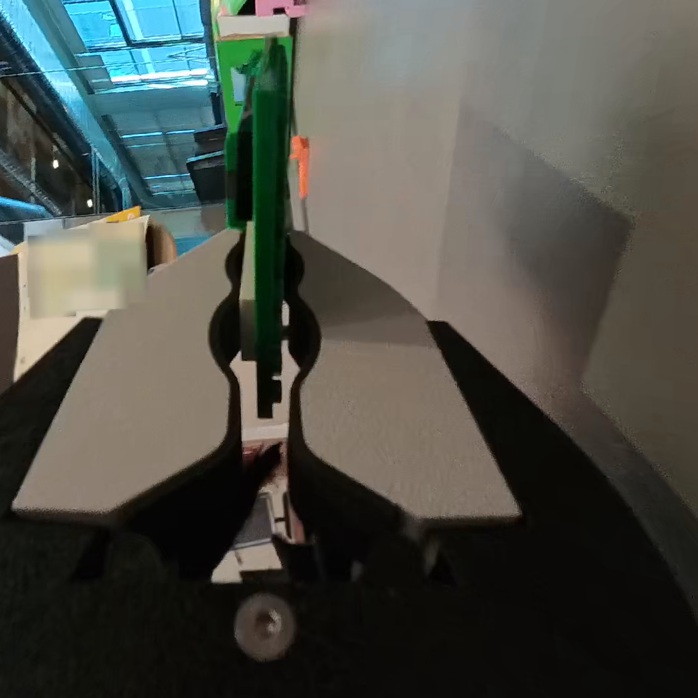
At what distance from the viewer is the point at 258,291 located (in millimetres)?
87

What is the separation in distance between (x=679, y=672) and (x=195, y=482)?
0.05 metres

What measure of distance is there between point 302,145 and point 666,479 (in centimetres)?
42.3

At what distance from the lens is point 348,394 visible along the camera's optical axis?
83 mm

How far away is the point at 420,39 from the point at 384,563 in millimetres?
149

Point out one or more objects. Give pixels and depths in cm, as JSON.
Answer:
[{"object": "flat green lego assembly", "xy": [267, 165], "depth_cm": 7.4}]

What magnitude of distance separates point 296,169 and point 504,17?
0.52 m

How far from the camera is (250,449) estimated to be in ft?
1.48

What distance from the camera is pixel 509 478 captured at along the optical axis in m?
0.08

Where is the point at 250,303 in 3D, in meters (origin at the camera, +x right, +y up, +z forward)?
(-0.019, 0.009, 0.093)

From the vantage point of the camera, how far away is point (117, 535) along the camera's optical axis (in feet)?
0.20

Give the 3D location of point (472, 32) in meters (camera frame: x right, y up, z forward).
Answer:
(0.028, 0.075, 0.118)

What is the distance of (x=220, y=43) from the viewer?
435 mm

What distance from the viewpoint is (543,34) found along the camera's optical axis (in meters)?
0.09

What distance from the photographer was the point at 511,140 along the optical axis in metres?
0.11
